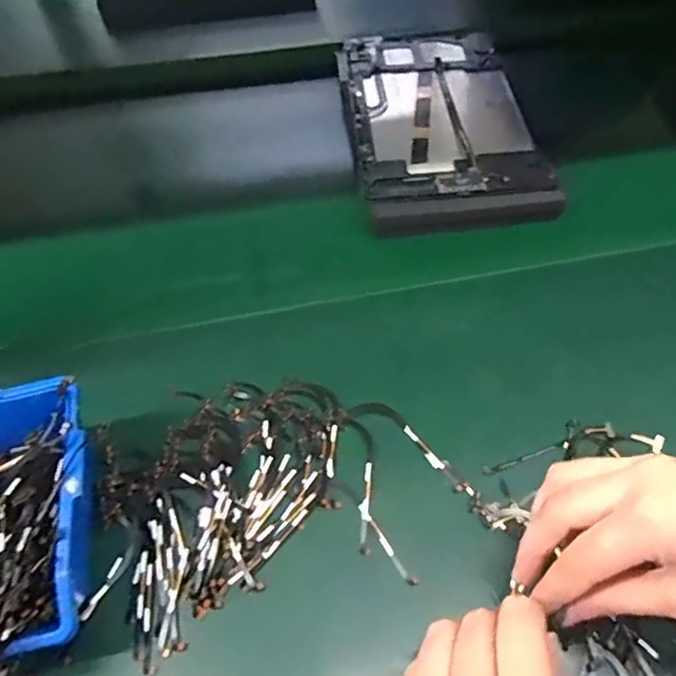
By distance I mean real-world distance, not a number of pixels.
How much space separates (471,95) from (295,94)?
7.55 inches

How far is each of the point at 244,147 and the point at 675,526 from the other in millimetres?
536

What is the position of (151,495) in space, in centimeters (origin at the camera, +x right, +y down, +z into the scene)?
(-10.6, 8.9, 35.2)

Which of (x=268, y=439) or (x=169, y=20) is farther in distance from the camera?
(x=169, y=20)

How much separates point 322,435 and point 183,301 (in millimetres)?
163

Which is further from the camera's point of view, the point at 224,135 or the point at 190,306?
the point at 224,135

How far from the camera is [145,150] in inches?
23.93

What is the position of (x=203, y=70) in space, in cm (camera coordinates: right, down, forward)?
(-13.5, -27.3, 61.0)

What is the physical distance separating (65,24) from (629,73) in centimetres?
67.6

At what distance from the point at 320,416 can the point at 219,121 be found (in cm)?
38.2

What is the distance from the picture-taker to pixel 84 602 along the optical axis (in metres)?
0.319

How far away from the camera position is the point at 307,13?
71.4cm

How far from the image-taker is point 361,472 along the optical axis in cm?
35.3

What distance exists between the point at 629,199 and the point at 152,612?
447mm

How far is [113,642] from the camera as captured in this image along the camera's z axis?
1.033 feet

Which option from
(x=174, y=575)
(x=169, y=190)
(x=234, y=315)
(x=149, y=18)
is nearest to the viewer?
(x=174, y=575)

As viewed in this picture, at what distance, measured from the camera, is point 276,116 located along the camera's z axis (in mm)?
623

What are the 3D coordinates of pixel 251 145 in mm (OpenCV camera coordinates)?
(-89, -202, 625)

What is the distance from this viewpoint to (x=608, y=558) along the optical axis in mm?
238

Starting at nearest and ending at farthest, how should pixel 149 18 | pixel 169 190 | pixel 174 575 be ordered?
pixel 174 575 < pixel 169 190 < pixel 149 18

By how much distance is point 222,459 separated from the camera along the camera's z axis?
0.362m

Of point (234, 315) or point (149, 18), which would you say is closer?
point (234, 315)

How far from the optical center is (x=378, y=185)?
1.537 ft
